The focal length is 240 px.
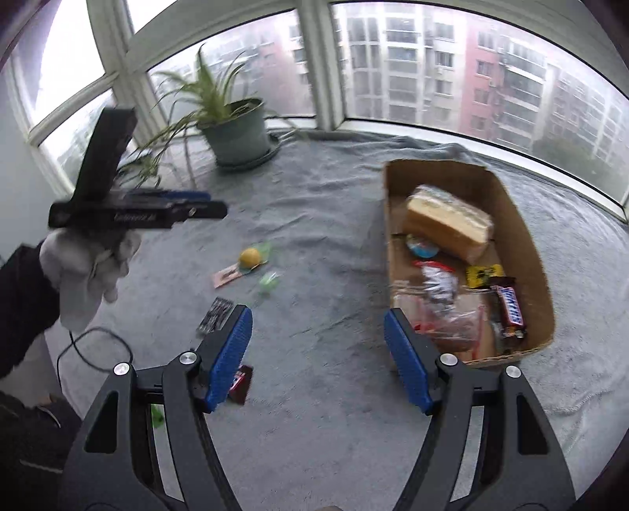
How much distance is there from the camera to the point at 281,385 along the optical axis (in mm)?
206

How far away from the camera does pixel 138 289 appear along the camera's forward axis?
304 mm

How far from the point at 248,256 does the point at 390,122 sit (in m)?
0.42

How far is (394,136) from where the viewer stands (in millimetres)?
446

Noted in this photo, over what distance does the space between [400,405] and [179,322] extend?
267mm

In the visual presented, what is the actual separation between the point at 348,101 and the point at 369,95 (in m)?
0.05

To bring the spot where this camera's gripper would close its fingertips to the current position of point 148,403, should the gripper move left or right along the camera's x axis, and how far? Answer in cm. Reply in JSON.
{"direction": "left", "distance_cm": 6.1}

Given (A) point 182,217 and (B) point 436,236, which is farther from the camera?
(B) point 436,236

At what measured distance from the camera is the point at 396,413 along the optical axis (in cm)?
17.2

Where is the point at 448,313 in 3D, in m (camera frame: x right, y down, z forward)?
(0.120, 0.059, 0.190)

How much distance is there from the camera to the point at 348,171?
1.306ft

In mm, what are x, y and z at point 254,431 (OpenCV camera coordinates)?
(-59, 174, 177)

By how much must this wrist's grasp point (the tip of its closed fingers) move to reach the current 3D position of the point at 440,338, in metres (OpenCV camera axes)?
(0.101, 0.037, 0.042)

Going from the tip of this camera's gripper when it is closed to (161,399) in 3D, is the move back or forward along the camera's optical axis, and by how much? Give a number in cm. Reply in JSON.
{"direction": "back", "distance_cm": 7.2}

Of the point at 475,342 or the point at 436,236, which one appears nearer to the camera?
the point at 475,342

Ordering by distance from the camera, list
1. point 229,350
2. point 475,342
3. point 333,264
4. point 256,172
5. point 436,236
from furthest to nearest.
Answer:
point 256,172
point 333,264
point 436,236
point 475,342
point 229,350

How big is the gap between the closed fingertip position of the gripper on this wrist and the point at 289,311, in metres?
0.13

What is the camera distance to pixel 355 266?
0.28 meters

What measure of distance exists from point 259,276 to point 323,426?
18.6 cm

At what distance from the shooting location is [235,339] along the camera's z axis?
9.1 cm

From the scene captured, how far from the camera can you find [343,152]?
44.0cm

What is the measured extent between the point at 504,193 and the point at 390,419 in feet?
0.97

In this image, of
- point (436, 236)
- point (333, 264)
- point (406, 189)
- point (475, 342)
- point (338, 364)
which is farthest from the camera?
point (406, 189)

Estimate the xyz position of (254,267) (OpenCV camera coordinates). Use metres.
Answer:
(-0.076, 0.023, 0.296)

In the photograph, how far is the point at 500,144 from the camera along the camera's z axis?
14.51 inches

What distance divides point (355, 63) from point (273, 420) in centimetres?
58.9

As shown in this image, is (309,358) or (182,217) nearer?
(182,217)
